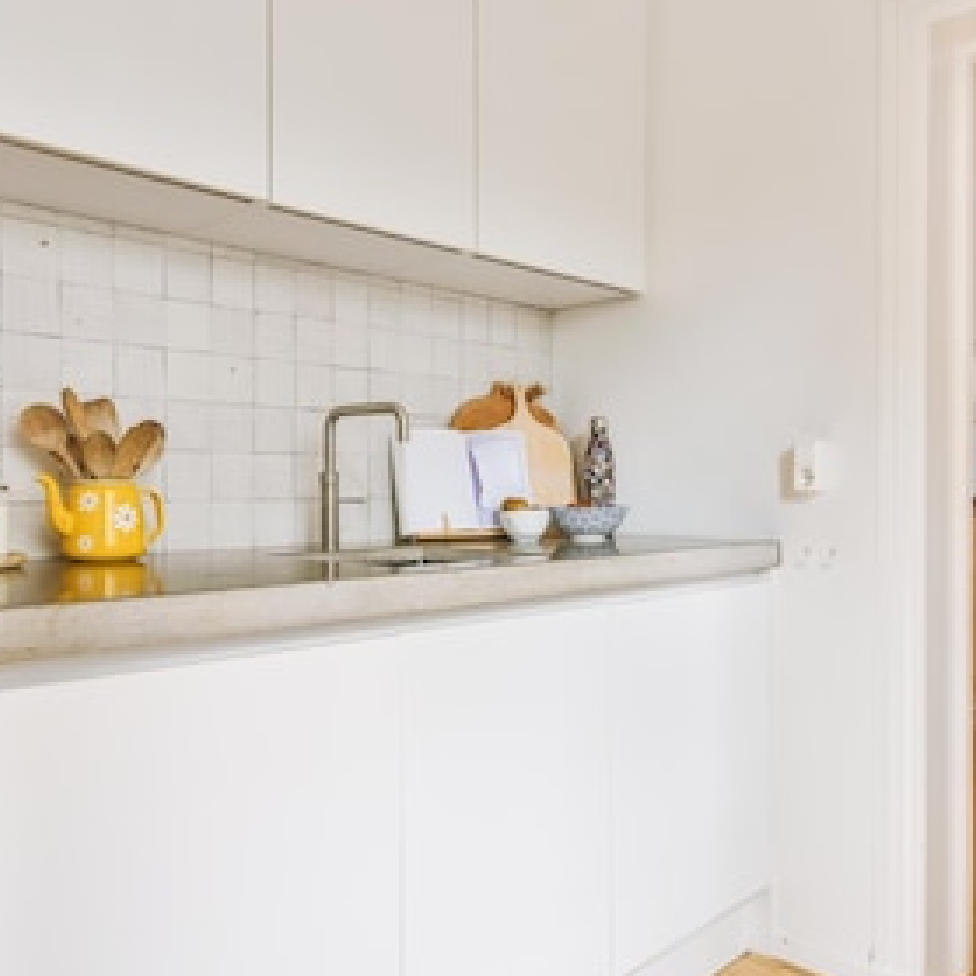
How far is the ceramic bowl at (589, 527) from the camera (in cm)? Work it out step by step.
Edge pixels: (551, 514), (627, 512)
True span parallel to the image plane ≈ 15.7 cm
Span in pixels = √((627 - 551)² + (514 - 512)²) = 76 px
Focal length ≈ 980 px
Depth = focal length · true span / span in pixels = 980 · 15.7 / 76 = 202.4 cm
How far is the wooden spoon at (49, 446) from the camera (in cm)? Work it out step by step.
Edge pixels: (42, 402), (64, 479)
True span parallel to the image plane ≈ 13.1 cm
Span in pixels = √((64 - 42)² + (479 - 402)²) = 80 px
Depth = focal length · true span / span in pixels = 980 · 13.1 / 80 = 160.5 cm
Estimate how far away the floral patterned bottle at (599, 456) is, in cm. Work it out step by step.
Edge pixels: (595, 416), (599, 507)
True span parallel to the image plane ≈ 21.6 cm
Span in pixels = √((599 - 595)² + (507 - 416)²) = 91 px
Depth = focal length · true span / span in pixels = 980 · 21.6 / 91 = 232.6 cm
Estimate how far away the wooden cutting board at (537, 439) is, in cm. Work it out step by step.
Edge pixels: (522, 386), (564, 505)
True span parallel to the image plane ≈ 29.9 cm
Span in pixels = √((564 - 522)² + (505 - 386)²) = 126 px
Depth = focal length · true span / span in pixels = 980 · 29.9 / 126 = 232.6 cm
